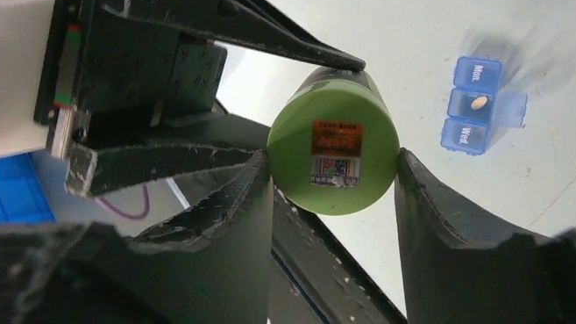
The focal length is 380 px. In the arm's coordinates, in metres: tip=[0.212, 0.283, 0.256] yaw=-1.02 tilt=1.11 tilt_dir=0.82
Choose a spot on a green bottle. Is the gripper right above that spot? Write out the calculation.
Green bottle: pixel (332, 141)
Going straight down, the gripper lands at: (455, 168)
Offset right in the image ≈ 0.007 m (measured in the arm's xy plane; from this camera angle, the point appears left of the landing spot)
Offset up in the image ≈ 0.005 m
Image right, in the arm's axes = (cos(yaw), sin(yaw)) = (cos(-1.02), sin(-1.02)) = (0.523, -0.852)
Image up, in the arm's axes = (-sin(yaw), cos(yaw)) = (0.852, 0.523)
Move = offset right × image right + offset up × image up = 0.007 × (0.523, -0.852) + 0.005 × (0.852, 0.523) = (0.008, -0.003) m
Goal = tip + move = (0.212, 0.283) + (0.008, -0.003) = (0.220, 0.280) m
Length of the move = √(0.008² + (-0.003)²) = 0.009 m
Lined up (within 0.02 m)? 0.009 < 0.02, so yes
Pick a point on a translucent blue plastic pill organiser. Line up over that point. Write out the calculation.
Translucent blue plastic pill organiser: pixel (485, 109)
Going straight down, the gripper lands at: (455, 168)
Offset right in the image ≈ 0.031 m
Offset up in the image ≈ 0.051 m
Image right, in the arm's axes = (cos(yaw), sin(yaw)) = (cos(-1.02), sin(-1.02)) = (0.523, -0.852)
Image up, in the arm's axes = (-sin(yaw), cos(yaw)) = (0.852, 0.523)
Move = offset right × image right + offset up × image up = 0.031 × (0.523, -0.852) + 0.051 × (0.852, 0.523) = (0.060, 0.000) m
Goal = tip + move = (0.212, 0.283) + (0.060, 0.000) = (0.272, 0.283) m
Length of the move = √(0.060² + 0.000²) = 0.060 m
Lined up already (within 0.02 m)? 0.060 ≥ 0.02, so no
